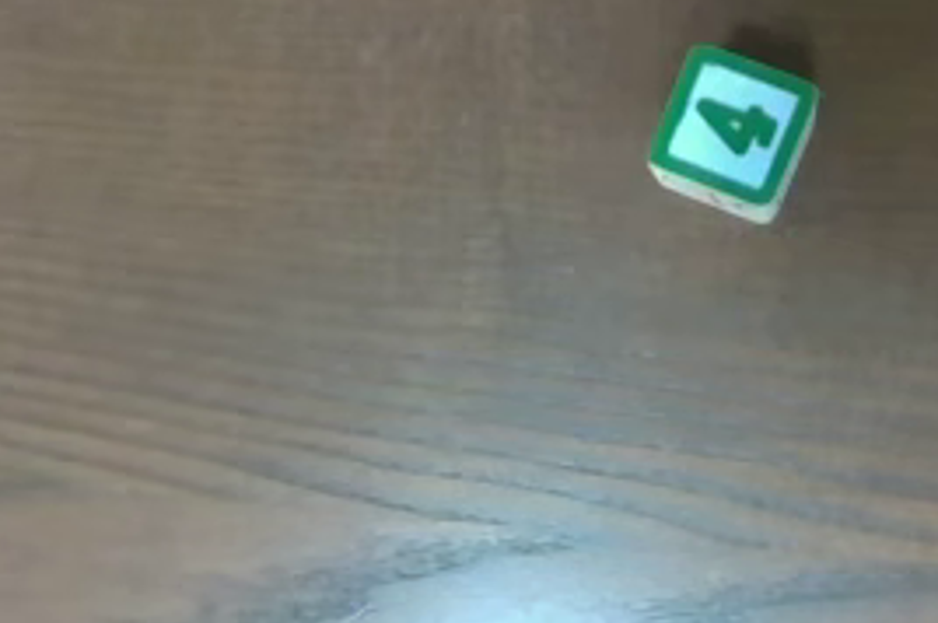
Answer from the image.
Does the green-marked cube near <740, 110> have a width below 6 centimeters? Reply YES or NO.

YES.

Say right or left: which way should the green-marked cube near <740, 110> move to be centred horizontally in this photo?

left

